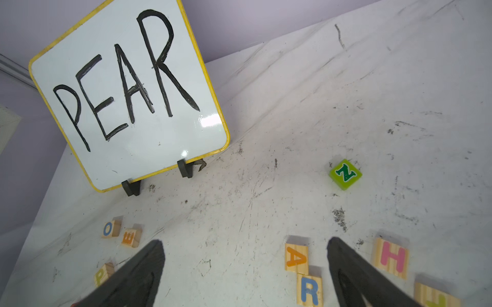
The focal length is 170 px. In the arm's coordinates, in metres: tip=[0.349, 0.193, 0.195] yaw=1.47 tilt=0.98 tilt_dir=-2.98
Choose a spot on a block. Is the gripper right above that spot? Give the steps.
Block: pixel (296, 259)
Going straight down, the gripper lands at: (289, 245)
Gap right in the picture ≈ 0.007 m
Gap up in the picture ≈ -0.014 m
Picture right, in the arm's axes = (cos(yaw), sin(yaw)) = (cos(1.47), sin(1.47)) = (0.101, 0.995)
Picture up, in the arm's axes = (-sin(yaw), cos(yaw)) = (-0.995, 0.101)
Move = gap right × picture right + gap up × picture up = 0.007 × (0.101, 0.995) + (-0.014) × (-0.995, 0.101) = (0.015, 0.006) m
Goal = tip + move = (0.349, 0.193) + (0.015, 0.006) = (0.364, 0.199) m
Length of the move = √(0.015² + 0.006²) = 0.016 m
Lined up (within 0.02 m)? 0.016 < 0.02, so yes
